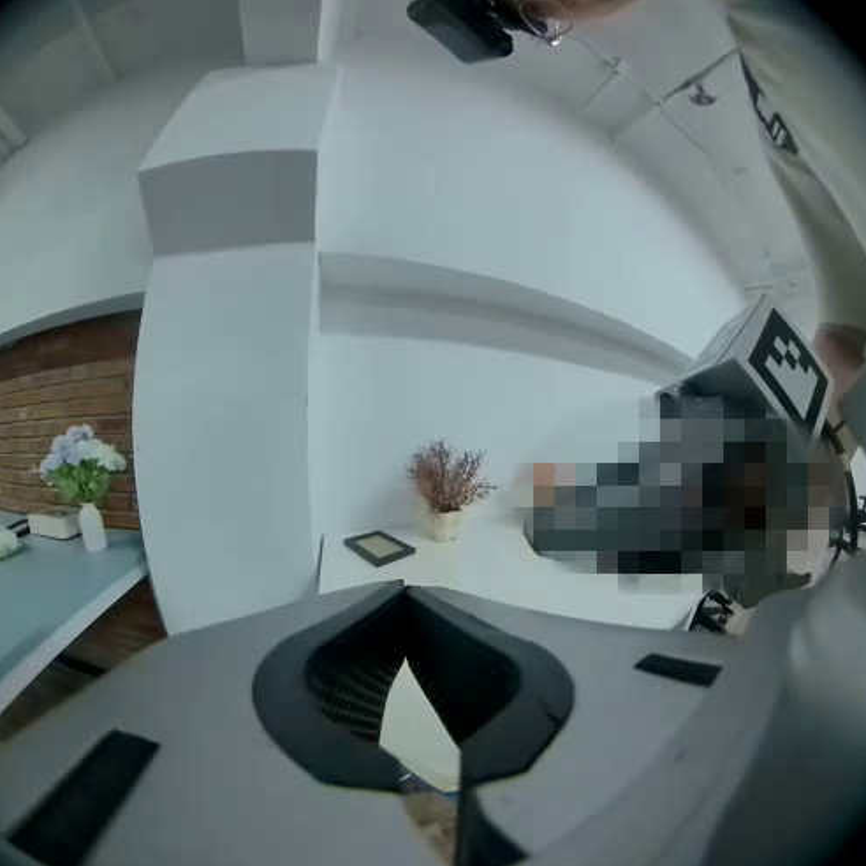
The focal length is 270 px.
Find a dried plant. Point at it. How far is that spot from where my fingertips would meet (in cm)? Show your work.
Where the fingertips would meet: at (427, 571), depth ≈ 11.0 cm
Dried plant: at (447, 481), depth ≈ 65.5 cm
Forward = object depth - fingertip depth = 65.5 - 11.0 = 54.5 cm
Right of the fingertips ≈ 8.8 cm
Down from the fingertips ≈ 2.7 cm
Straight-line distance = sqrt(forward^2 + right^2 + down^2) = sqrt(54.5^2 + 8.8^2 + 2.7^2) = 55.3 cm
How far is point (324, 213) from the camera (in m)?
0.481
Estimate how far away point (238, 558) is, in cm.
47.1
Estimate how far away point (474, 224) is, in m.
0.586
